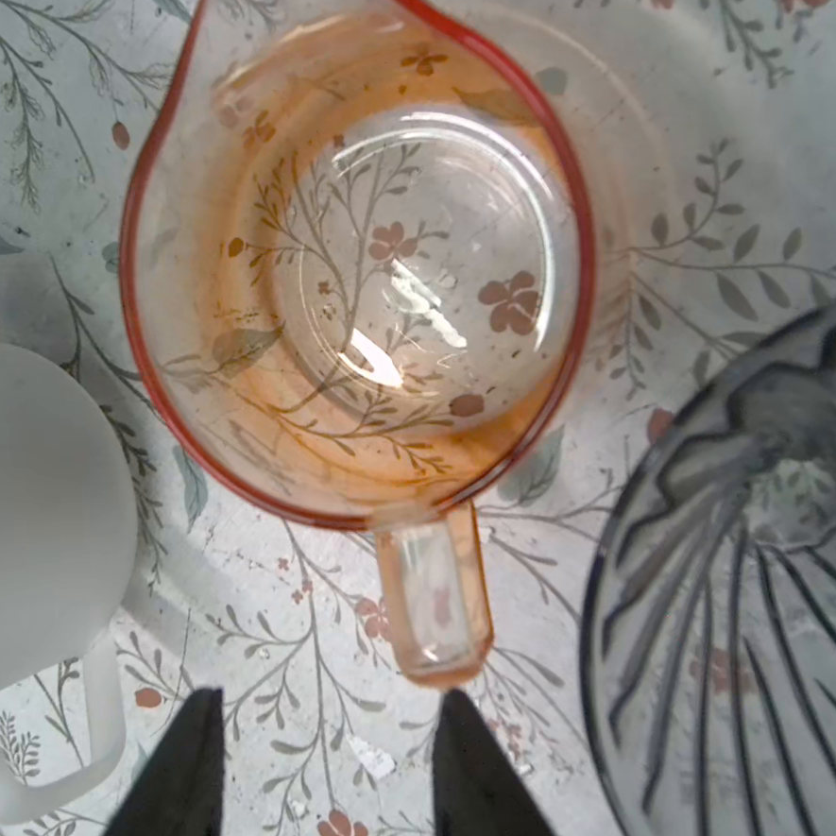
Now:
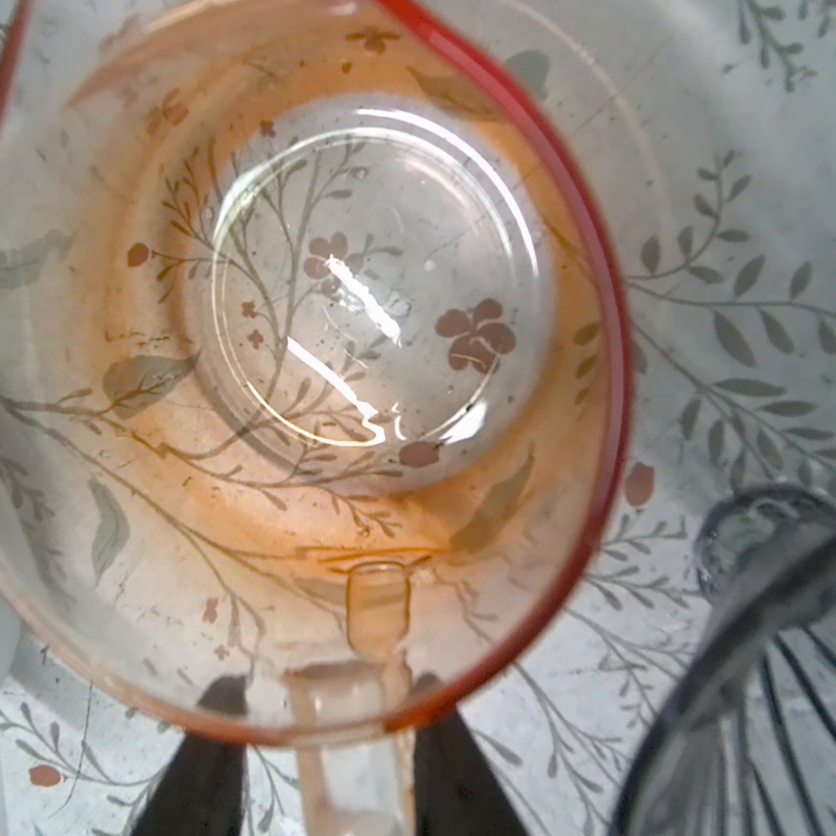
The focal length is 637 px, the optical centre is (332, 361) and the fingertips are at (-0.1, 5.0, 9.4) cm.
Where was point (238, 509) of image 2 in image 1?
[315, 456]
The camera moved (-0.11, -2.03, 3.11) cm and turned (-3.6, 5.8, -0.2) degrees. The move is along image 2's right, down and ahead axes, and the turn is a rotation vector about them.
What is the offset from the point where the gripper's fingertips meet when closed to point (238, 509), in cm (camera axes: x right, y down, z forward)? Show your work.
Same point in image 1: (315, 456)
Lens distortion: small
With the camera's turn undone = (315, 456) rotated by (3.6, -5.8, 0.2) degrees = (250, 416)
Parallax in y = 416 - 509 = -93 px
Pixels from centre = 416 - 361 = 55 px
Depth = (focal length * move down - pixels from centre * move ahead) / parallax = (637 * (-2.03) - 55 * 3.11) / (-93) = (-1293.11 - 171.05) / (-93) = -1464.16 / (-93) = 15.7 cm
Right of the camera ≈ -2.3 cm
Down from the camera ≈ 3.4 cm
From the fingertips = (right, down, depth) - fingertips = (-2.3, 3.4, 15.7) - (-0.1, 5.0, 9.4) = (-2.2, -1.6, 6.3) cm
Would the fingertips close on that exact spot? no
